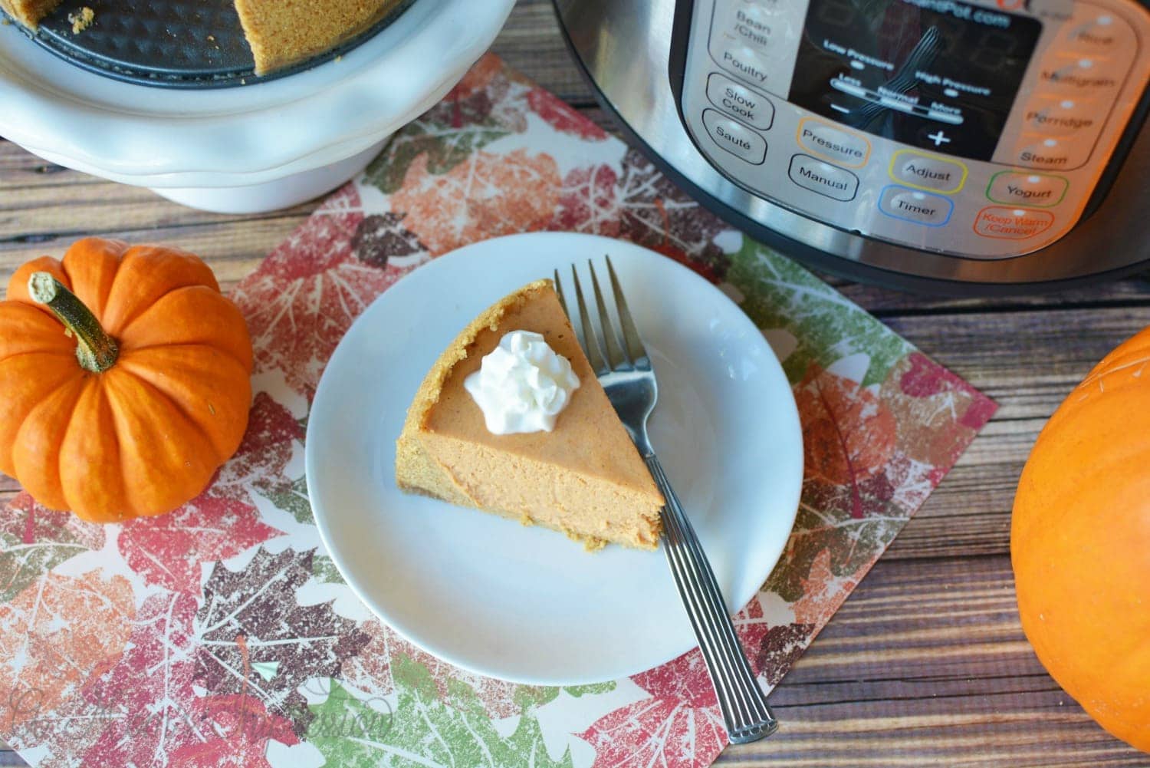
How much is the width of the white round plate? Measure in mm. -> 182 mm
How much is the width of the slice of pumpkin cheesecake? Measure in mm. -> 69 mm
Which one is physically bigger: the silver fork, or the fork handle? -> the silver fork
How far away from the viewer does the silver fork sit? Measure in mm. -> 500 mm
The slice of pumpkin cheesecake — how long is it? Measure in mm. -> 103 mm
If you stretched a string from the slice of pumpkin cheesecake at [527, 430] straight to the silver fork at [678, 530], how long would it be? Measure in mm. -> 65 mm
